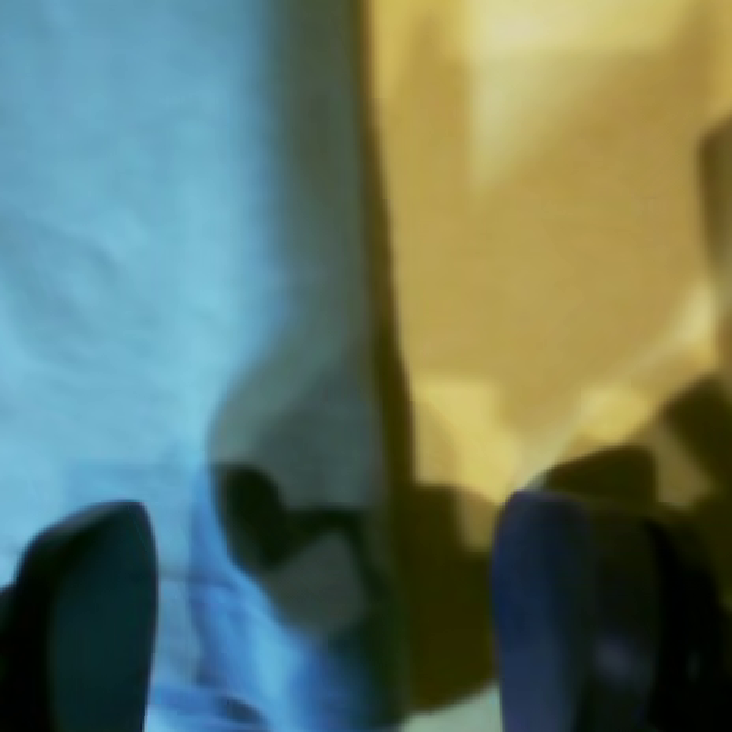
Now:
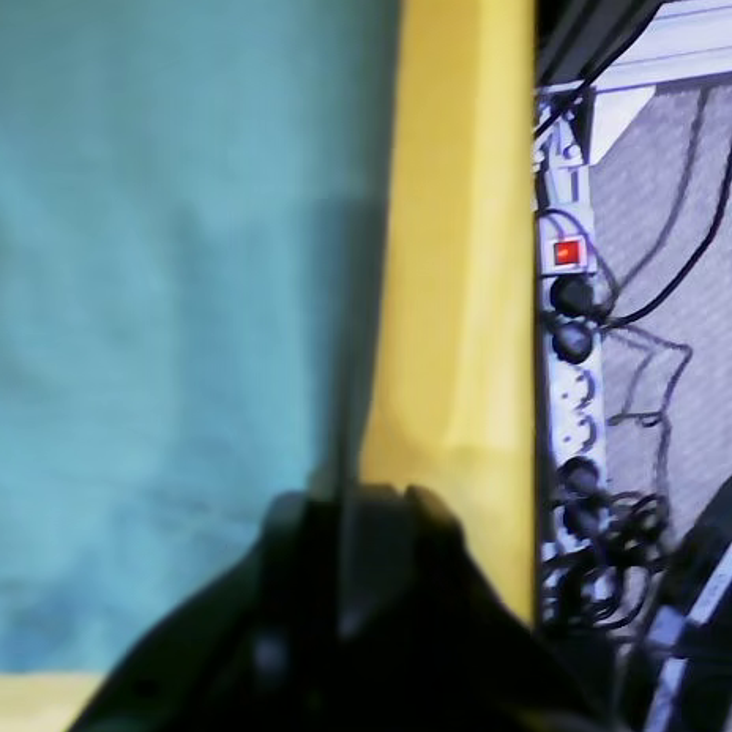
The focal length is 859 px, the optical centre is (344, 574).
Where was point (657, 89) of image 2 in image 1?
out of view
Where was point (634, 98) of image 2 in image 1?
out of view
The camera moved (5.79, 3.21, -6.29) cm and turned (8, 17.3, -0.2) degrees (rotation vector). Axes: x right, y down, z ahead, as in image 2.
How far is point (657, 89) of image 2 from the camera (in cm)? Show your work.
In image 1: out of view, so can't triangulate
Depth by eye ~ 77.1 cm
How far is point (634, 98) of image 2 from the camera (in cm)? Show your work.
In image 1: out of view, so can't triangulate
Depth by eye ~ 77.4 cm
